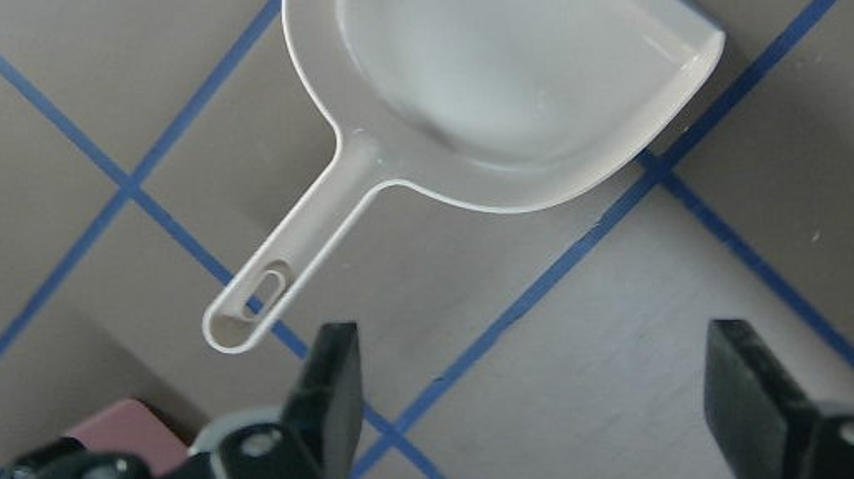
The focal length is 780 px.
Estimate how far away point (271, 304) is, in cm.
41.3
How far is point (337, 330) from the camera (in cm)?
14.4
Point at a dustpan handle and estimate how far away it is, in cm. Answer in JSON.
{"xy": [242, 314], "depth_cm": 41.6}
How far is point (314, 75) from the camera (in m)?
0.469
